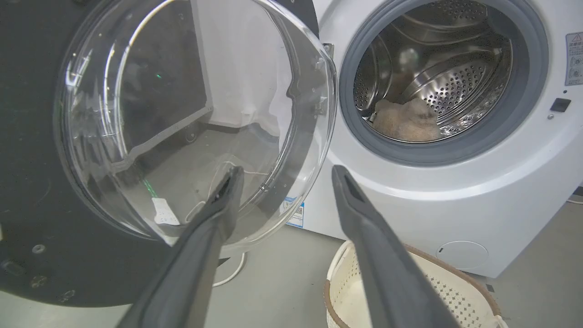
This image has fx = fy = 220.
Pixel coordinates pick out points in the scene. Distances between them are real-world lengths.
Distance between the spot at column 533, row 128 and the spot at column 508, row 153 please
A rough figure will do.
=> 2 inches
Are the camera and the spot at column 456, row 222 separated by more than 40 inches?
=> no
Estimate how far from the lens the spot at column 451, row 58 is. A rough figure will do.
=> 25 inches
How far does the camera sit from the spot at column 505, row 173? A rough figure will do.
=> 17 inches
Estimate how far from the lens the spot at column 441, row 231 is. A rough figure will do.
=> 21 inches
Can you tell how far the spot at column 533, row 128 is from the camera? A rough figure will do.
=> 15 inches
Estimate the camera's range to the spot at column 523, row 316. A rough figure will do.
=> 19 inches
